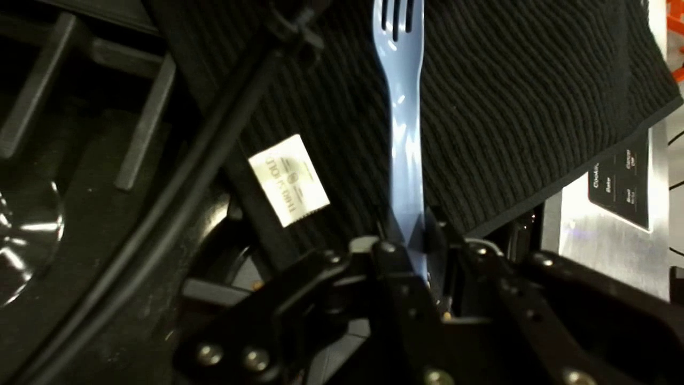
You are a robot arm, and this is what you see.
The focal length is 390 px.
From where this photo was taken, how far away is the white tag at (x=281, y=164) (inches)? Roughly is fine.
Approximately 8 in

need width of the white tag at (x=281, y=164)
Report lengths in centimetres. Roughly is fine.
Approximately 3 cm

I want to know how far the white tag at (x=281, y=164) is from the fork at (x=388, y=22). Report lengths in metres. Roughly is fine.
Approximately 0.09 m

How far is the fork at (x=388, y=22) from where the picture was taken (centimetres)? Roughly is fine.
Approximately 19 cm

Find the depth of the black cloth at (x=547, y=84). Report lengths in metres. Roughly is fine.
Approximately 0.24 m

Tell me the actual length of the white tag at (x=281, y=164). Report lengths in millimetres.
Approximately 39 mm

